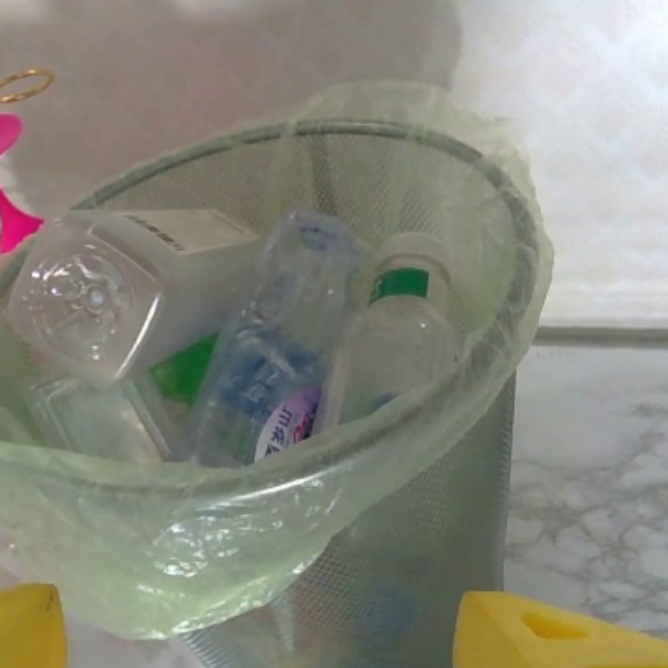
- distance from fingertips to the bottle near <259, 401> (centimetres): 23
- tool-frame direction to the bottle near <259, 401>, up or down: down
